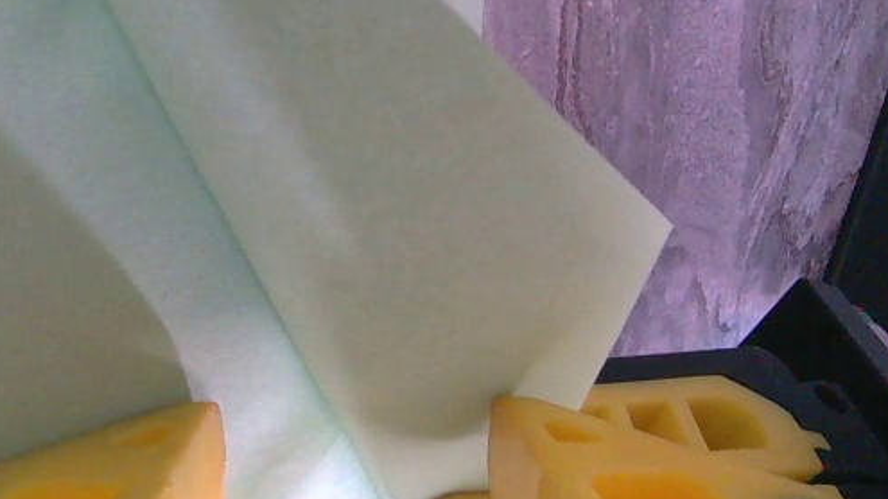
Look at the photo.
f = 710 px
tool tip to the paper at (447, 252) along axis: 1.3 centimeters
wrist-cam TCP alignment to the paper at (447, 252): right 1.3 centimeters and up 2.1 centimeters
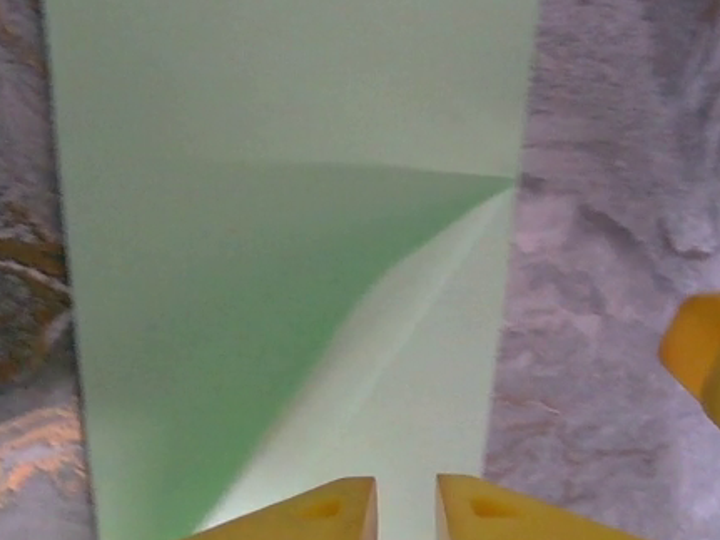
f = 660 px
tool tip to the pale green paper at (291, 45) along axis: 4.5 centimeters
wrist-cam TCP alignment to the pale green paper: left 1.9 centimeters and up 5.8 centimeters
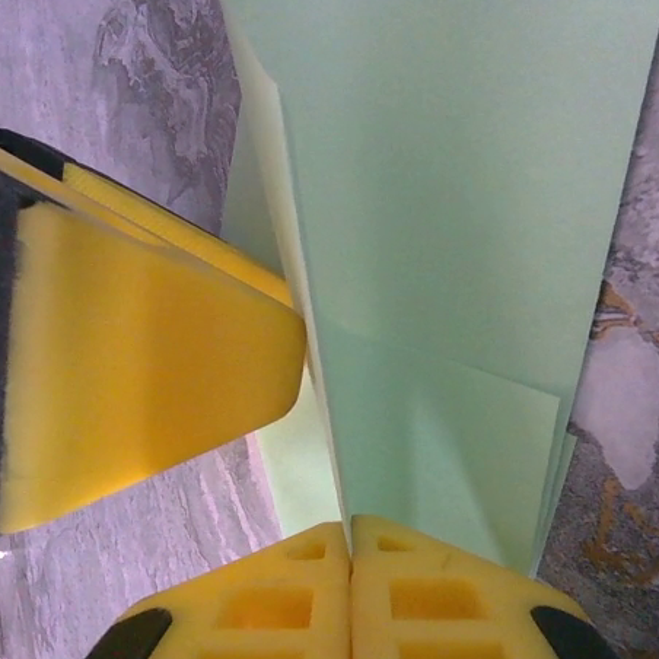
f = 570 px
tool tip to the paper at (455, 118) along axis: 3.5 centimeters
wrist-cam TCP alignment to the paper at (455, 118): right 1.8 centimeters and up 6.3 centimeters
